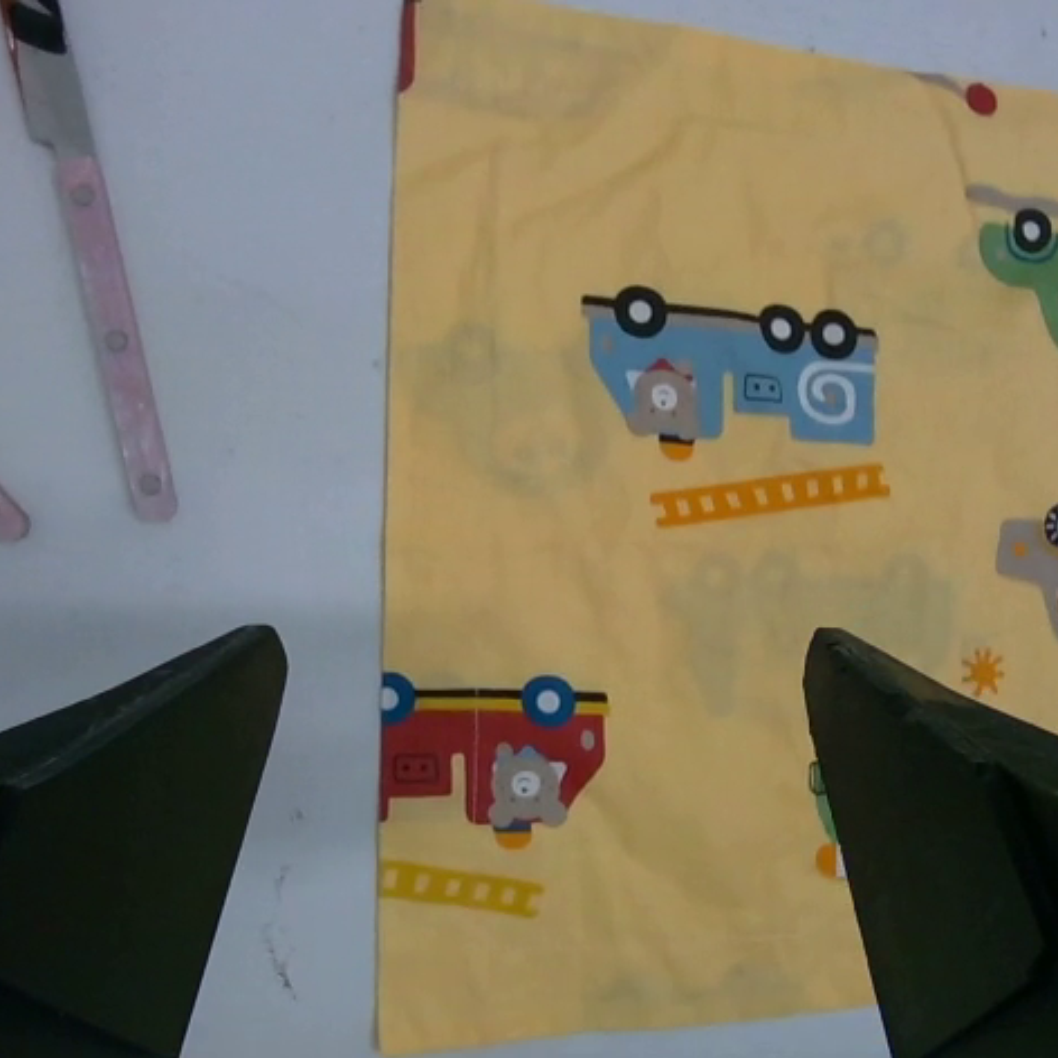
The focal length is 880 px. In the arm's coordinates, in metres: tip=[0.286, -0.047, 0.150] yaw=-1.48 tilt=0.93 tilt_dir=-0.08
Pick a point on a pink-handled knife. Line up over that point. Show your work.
Pink-handled knife: at (57, 113)
Where the gripper would land: (462, 611)
Gap right in the image ≈ -0.126 m
Gap up in the image ≈ 0.157 m
Image right, in the arm's axes = (cos(yaw), sin(yaw)) = (cos(-1.48), sin(-1.48)) = (0.091, -0.996)
Image up, in the arm's axes = (-sin(yaw), cos(yaw)) = (0.996, 0.091)
Move = gap right × image right + gap up × image up = -0.126 × (0.091, -0.996) + 0.157 × (0.996, 0.091) = (0.145, 0.140) m
Target = tip + move = (0.286, -0.047) + (0.145, 0.140) = (0.431, 0.093) m
Length of the move = √(0.145² + 0.140²) = 0.202 m
Lined up before the move (within 0.02 m)? 0.202 ≥ 0.02, so no
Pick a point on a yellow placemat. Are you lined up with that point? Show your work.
Yellow placemat: at (938, 335)
Where the gripper would land: (462, 611)
Gap right in the image ≈ 0.182 m
Gap up in the image ≈ 0.103 m
Image right, in the arm's axes = (cos(yaw), sin(yaw)) = (cos(-1.48), sin(-1.48)) = (0.091, -0.996)
Image up, in the arm's axes = (-sin(yaw), cos(yaw)) = (0.996, 0.091)
Move = gap right × image right + gap up × image up = 0.182 × (0.091, -0.996) + 0.103 × (0.996, 0.091) = (0.119, -0.172) m
Target = tip + move = (0.286, -0.047) + (0.119, -0.172) = (0.405, -0.219) m
Length of the move = √(0.119² + (-0.172)²) = 0.209 m
Lined up (within 0.02 m)? 0.209 ≥ 0.02, so no
